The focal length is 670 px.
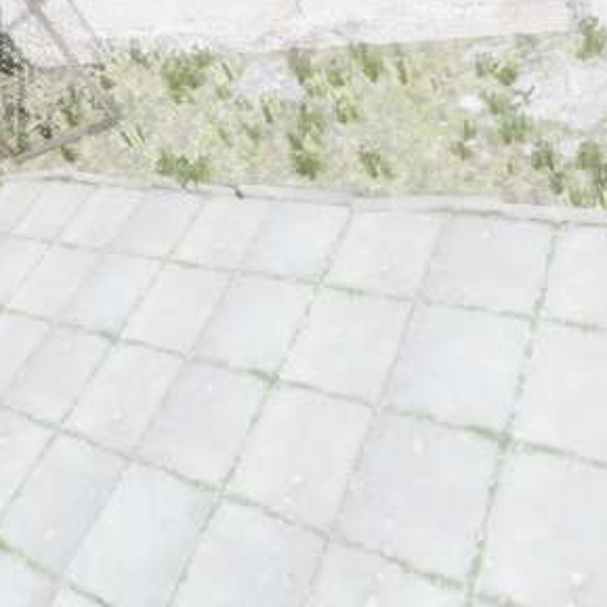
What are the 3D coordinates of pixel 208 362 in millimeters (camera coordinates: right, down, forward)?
(-883, 493, 6481)

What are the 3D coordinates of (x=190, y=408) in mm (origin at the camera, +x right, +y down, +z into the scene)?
(-1011, 872, 6262)

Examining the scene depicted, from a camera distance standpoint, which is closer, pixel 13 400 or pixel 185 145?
pixel 13 400

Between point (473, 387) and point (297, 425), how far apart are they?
1.44 metres

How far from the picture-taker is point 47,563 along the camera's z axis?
593 centimetres

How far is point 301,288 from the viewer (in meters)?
6.55

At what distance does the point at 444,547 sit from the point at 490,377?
125 centimetres

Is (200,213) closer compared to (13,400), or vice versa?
(13,400)

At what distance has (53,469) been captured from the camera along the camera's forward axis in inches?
255

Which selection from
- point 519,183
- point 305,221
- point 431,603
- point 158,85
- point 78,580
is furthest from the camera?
point 158,85

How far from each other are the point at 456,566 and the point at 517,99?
453cm

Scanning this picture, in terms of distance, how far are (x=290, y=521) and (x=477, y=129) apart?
4.11m

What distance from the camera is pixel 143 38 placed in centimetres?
1030

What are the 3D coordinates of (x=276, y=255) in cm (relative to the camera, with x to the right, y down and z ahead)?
(-28, -53, 687)

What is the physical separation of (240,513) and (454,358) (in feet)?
6.67

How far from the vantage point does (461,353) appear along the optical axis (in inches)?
218

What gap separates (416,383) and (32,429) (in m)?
3.79

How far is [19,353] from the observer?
7564 mm

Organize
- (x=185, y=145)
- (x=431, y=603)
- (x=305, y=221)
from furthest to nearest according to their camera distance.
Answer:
(x=185, y=145) → (x=305, y=221) → (x=431, y=603)

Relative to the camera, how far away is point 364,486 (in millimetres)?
5263

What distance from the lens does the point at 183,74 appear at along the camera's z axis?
30.5 feet

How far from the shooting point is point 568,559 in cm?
451

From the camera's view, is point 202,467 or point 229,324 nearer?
point 202,467
